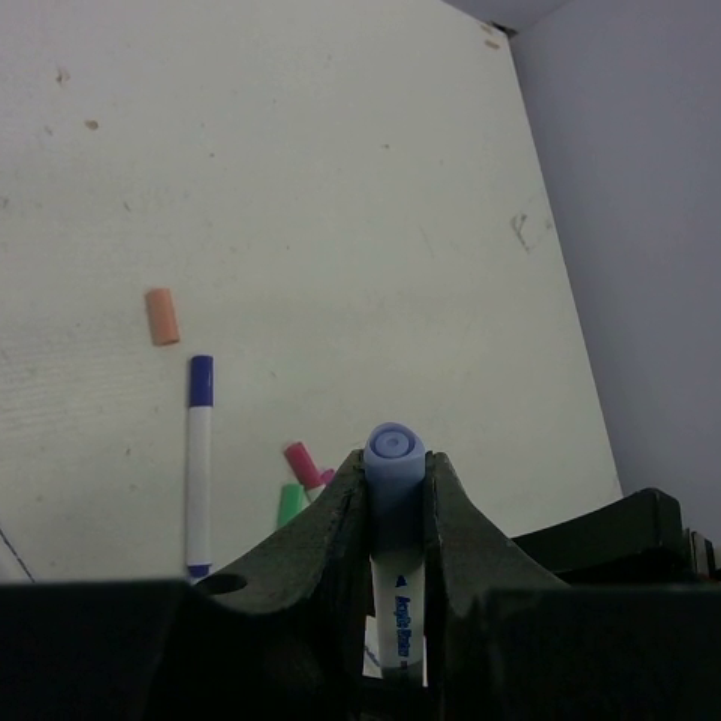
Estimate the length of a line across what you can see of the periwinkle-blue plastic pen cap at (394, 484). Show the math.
Real span ≈ 2.9 cm
Endpoints: (394, 424), (394, 550)
Span in the image = 550 - 424 = 126 px
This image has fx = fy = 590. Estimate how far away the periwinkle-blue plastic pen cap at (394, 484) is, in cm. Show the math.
Distance from the camera = focal length × real span / span in the image = 590 × 2.9 / 126 = 13.6 cm
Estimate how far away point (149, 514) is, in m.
0.307
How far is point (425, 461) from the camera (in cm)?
13.2
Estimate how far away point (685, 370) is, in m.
0.714
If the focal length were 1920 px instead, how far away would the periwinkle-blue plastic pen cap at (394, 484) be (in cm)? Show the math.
Distance from the camera = focal length × real span / span in the image = 1920 × 2.9 / 126 = 44.2 cm
